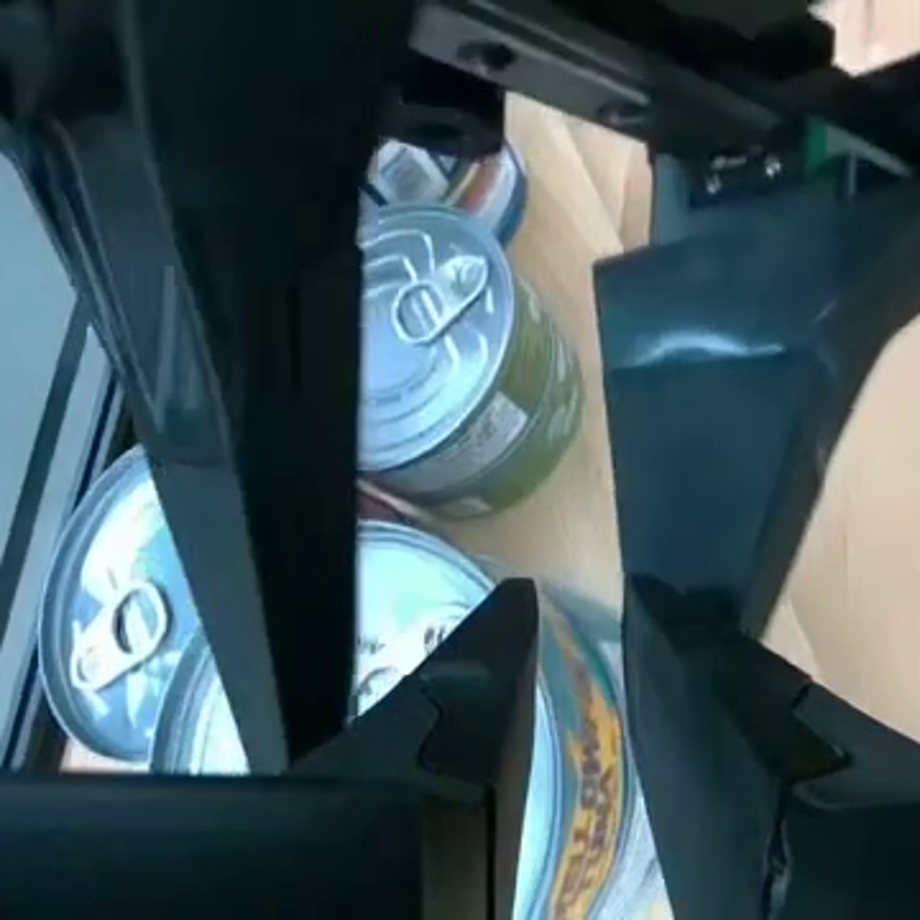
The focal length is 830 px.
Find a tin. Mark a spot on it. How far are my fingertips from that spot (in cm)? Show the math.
Where the fingertips would meet: at (585, 613), depth: about 11.0 cm
Tin: at (468, 392), depth: about 22.8 cm
Ahead = object depth - fingertip depth = 22.8 - 11.0 = 11.8 cm
Right of the fingertips: about -2.1 cm
Down from the fingertips: about -4.0 cm
Straight-line distance = sqrt(ahead^2 + right^2 + down^2) = sqrt(11.8^2 + (-2.1)^2 + (-4.0)^2) = 12.6 cm
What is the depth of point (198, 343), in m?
0.061
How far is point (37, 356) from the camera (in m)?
1.859
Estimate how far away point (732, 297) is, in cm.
11.2
